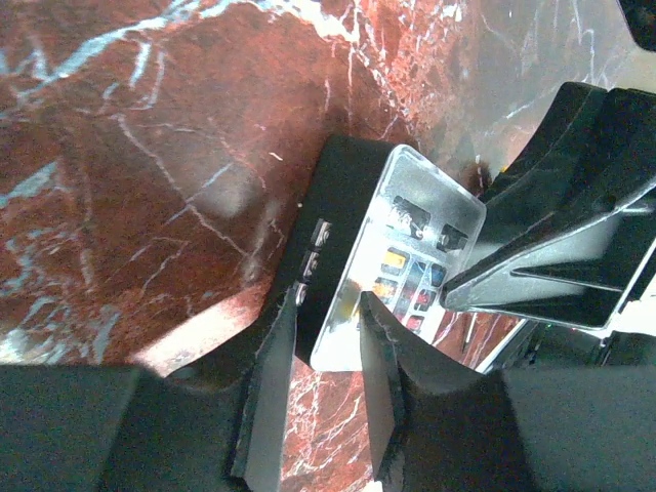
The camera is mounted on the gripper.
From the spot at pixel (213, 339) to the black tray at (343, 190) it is 0.074 meters.
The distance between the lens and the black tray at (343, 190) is 0.146 meters.
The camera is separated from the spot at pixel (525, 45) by 0.254 meters.
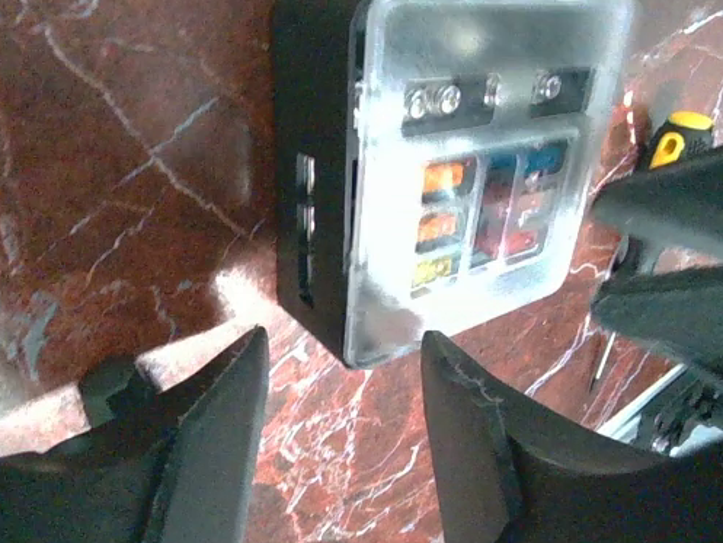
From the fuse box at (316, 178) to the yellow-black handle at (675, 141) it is 0.183 meters.
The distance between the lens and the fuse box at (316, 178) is 0.128 meters.
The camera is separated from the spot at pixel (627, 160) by 0.252 meters.
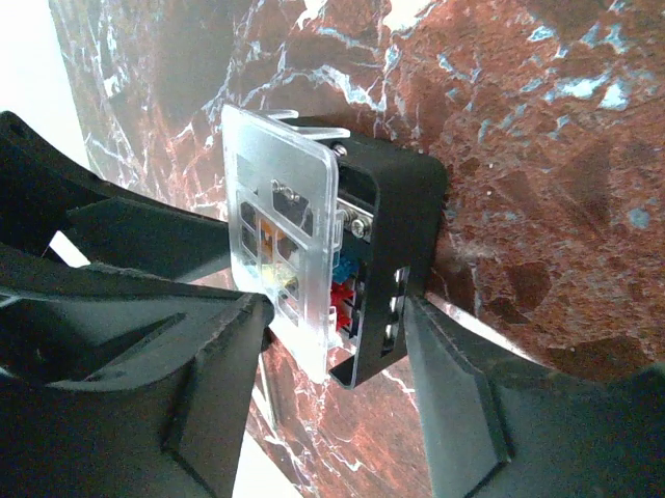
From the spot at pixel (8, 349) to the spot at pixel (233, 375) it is 0.077 meters.
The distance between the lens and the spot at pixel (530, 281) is 0.126 meters.
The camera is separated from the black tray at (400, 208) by 0.122 meters.
